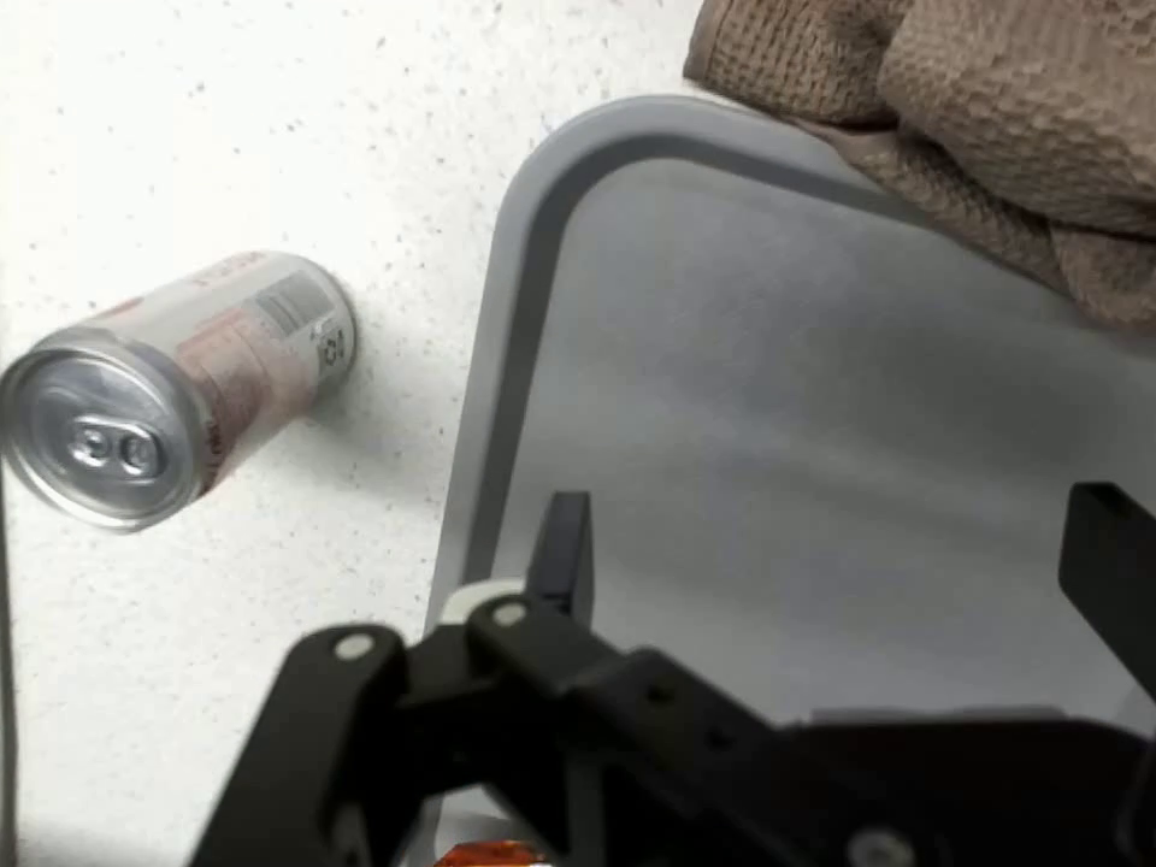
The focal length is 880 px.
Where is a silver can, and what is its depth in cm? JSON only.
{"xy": [234, 348], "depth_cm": 25.0}
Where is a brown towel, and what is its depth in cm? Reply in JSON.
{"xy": [1149, 158], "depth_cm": 19.8}
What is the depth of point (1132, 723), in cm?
36.3
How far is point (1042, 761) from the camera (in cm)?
8.7
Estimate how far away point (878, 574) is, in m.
0.35
